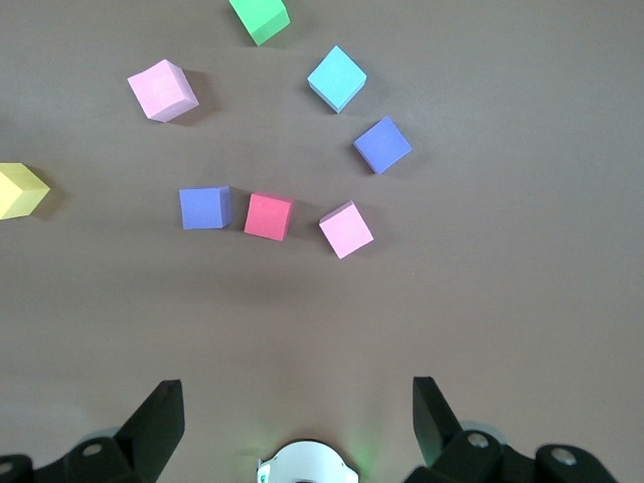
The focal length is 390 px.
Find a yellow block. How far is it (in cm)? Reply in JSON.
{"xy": [21, 189], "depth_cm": 58.5}
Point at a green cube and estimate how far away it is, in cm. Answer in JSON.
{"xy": [261, 19], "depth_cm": 52.7}
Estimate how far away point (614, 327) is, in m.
0.660
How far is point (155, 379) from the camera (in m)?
0.707
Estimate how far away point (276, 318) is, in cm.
67.7
